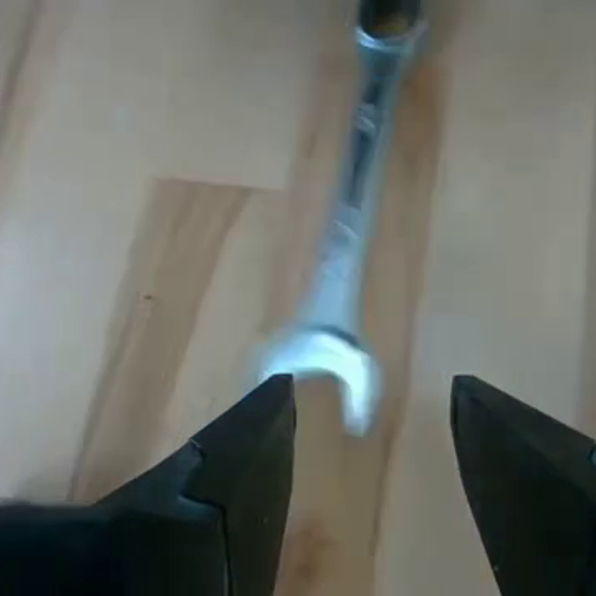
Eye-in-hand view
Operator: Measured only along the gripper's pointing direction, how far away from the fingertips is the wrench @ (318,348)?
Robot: 3.6 cm
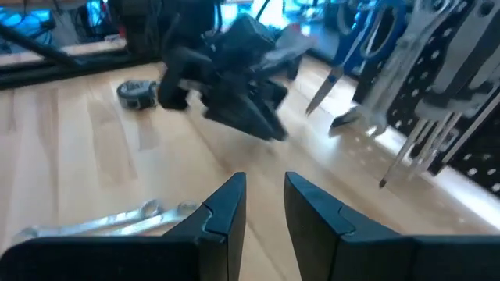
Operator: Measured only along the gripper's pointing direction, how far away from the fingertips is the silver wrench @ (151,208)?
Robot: 14.1 cm
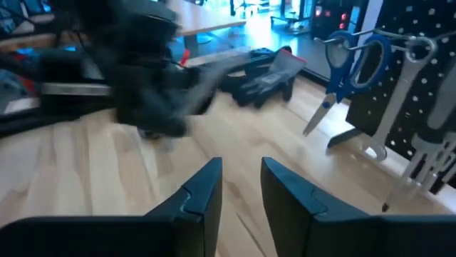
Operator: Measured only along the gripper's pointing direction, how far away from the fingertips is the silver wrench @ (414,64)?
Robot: 11.1 cm
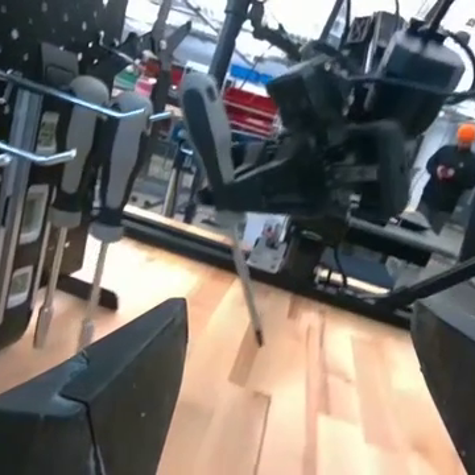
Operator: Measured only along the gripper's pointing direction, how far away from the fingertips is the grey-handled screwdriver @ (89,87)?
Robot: 20.6 cm
